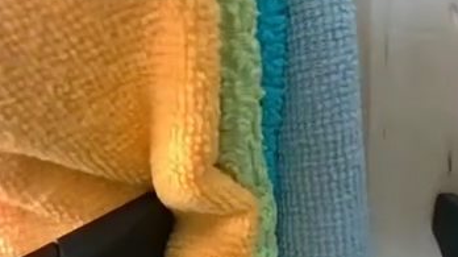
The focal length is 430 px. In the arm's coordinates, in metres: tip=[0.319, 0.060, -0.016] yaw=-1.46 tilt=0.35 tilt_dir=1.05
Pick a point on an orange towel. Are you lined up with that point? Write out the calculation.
Orange towel: at (24, 69)
Where the gripper would land: (314, 212)
Gap right in the picture ≈ -0.051 m
Gap up in the picture ≈ 0.036 m
Picture right, in the arm's axes = (cos(yaw), sin(yaw)) = (cos(-1.46), sin(-1.46)) = (0.111, -0.994)
Picture up, in the arm's axes = (-sin(yaw), cos(yaw)) = (0.994, 0.111)
Move = gap right * picture right + gap up * picture up = -0.051 * (0.111, -0.994) + 0.036 * (0.994, 0.111) = (0.030, 0.055) m
Target = tip + move = (0.319, 0.060) + (0.030, 0.055) = (0.349, 0.115) m
Length of the move = sqrt(0.030^2 + 0.055^2) = 0.063 m
Lined up (within 0.02 m)? 0.063 >= 0.02, so no
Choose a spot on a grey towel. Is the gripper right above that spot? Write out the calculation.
Grey towel: at (320, 123)
Where the gripper would land: (314, 212)
Gap right in the picture ≈ 0.003 m
Gap up in the picture ≈ 0.024 m
Picture right, in the arm's axes = (cos(yaw), sin(yaw)) = (cos(-1.46), sin(-1.46)) = (0.111, -0.994)
Picture up, in the arm's axes = (-sin(yaw), cos(yaw)) = (0.994, 0.111)
Move = gap right * picture right + gap up * picture up = 0.003 * (0.111, -0.994) + 0.024 * (0.994, 0.111) = (0.024, 0.000) m
Target = tip + move = (0.319, 0.060) + (0.024, 0.000) = (0.343, 0.060) m
Length of the move = sqrt(0.024^2 + 0.000^2) = 0.024 m
Lined up (within 0.02 m)? 0.024 >= 0.02, so no
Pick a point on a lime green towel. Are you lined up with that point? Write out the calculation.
Lime green towel: at (234, 54)
Where the gripper would land: (314, 212)
Gap right in the picture ≈ -0.014 m
Gap up in the picture ≈ 0.039 m
Picture right, in the arm's axes = (cos(yaw), sin(yaw)) = (cos(-1.46), sin(-1.46)) = (0.111, -0.994)
Picture up, in the arm's axes = (-sin(yaw), cos(yaw)) = (0.994, 0.111)
Move = gap right * picture right + gap up * picture up = -0.014 * (0.111, -0.994) + 0.039 * (0.994, 0.111) = (0.037, 0.018) m
Target = tip + move = (0.319, 0.060) + (0.037, 0.018) = (0.356, 0.078) m
Length of the move = sqrt(0.037^2 + 0.018^2) = 0.041 m
Lined up (within 0.02 m)? 0.041 >= 0.02, so no
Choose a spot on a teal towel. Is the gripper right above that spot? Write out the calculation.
Teal towel: at (271, 29)
Where the gripper would land: (314, 212)
Gap right in the picture ≈ -0.008 m
Gap up in the picture ≈ 0.045 m
Picture right, in the arm's axes = (cos(yaw), sin(yaw)) = (cos(-1.46), sin(-1.46)) = (0.111, -0.994)
Picture up, in the arm's axes = (-sin(yaw), cos(yaw)) = (0.994, 0.111)
Move = gap right * picture right + gap up * picture up = -0.008 * (0.111, -0.994) + 0.045 * (0.994, 0.111) = (0.044, 0.013) m
Target = tip + move = (0.319, 0.060) + (0.044, 0.013) = (0.363, 0.073) m
Length of the move = sqrt(0.044^2 + 0.013^2) = 0.046 m
Lined up (within 0.02 m)? 0.046 >= 0.02, so no
